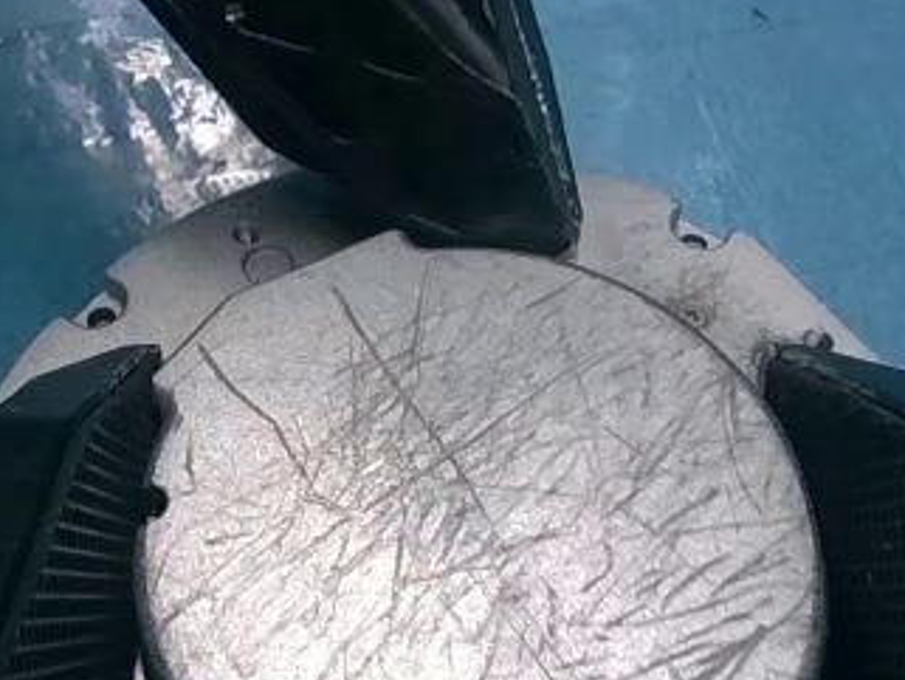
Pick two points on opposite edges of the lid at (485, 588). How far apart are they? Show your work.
Actual size ≈ 5.0 cm
Edge pixels: (142, 538), (817, 638)
Size in the image = √((817 - 142)² + (638 - 538)²) = 682 px
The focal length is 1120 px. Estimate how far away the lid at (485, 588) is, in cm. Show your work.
Depth = focal length · actual size / size in the image = 1120 · 5.0 / 682 = 8.2 cm
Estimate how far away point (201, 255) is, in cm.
11.2
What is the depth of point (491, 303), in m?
0.10
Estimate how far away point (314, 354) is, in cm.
9.7
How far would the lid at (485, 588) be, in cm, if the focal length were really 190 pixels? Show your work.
Depth = focal length · actual size / size in the image = 190 · 5.0 / 682 = 1.4 cm
